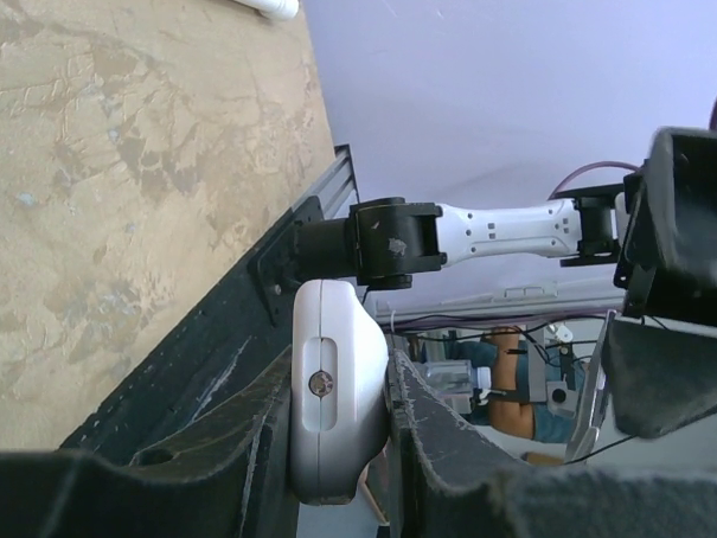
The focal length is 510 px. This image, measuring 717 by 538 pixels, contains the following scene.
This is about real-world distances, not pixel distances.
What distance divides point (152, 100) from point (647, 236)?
302mm

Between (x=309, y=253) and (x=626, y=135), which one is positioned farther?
(x=626, y=135)

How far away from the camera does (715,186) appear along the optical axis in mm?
185

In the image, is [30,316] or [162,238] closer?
[30,316]

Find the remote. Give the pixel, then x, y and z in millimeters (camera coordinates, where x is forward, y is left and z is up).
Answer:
(333, 339), at (114, 5, -16)

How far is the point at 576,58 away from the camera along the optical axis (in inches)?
26.34

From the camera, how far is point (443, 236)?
49.9cm

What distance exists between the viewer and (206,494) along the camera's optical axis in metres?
0.058

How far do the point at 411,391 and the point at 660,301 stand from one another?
19.4cm

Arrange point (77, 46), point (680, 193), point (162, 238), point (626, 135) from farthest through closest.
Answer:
point (626, 135), point (162, 238), point (77, 46), point (680, 193)

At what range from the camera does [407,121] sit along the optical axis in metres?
0.748

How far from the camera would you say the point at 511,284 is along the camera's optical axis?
838 mm

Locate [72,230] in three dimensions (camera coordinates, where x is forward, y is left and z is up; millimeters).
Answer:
(263, 146, 20)

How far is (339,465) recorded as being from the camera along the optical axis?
106 millimetres

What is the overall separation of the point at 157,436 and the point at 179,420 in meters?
0.025

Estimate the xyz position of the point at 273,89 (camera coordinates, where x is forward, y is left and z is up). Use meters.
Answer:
(0.535, 0.089, 0.187)

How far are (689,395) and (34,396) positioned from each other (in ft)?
0.903

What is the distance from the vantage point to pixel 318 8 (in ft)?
2.309
